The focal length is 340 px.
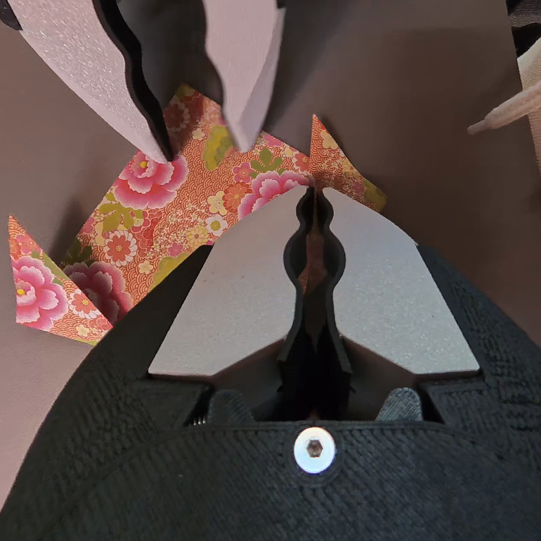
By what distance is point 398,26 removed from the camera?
0.448ft

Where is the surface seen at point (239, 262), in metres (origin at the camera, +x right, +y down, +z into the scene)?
(-0.007, -0.003, 0.092)

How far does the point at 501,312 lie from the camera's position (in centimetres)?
7.1

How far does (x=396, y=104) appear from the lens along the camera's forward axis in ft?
0.455

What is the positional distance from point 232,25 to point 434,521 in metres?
0.121

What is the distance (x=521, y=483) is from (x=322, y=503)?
0.089 feet

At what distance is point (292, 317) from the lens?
0.252 ft

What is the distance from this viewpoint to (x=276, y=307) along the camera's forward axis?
80 mm

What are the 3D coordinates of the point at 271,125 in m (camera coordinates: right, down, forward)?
(0.001, -0.064, 0.141)

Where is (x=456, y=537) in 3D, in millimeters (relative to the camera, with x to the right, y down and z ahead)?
(23, 32, 44)

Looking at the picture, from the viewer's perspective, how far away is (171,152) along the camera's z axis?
5.37 inches

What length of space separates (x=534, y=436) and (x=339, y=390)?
0.312 feet

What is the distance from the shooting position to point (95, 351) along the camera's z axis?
0.077 meters

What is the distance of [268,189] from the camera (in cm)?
14.1

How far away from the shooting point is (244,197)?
0.465ft
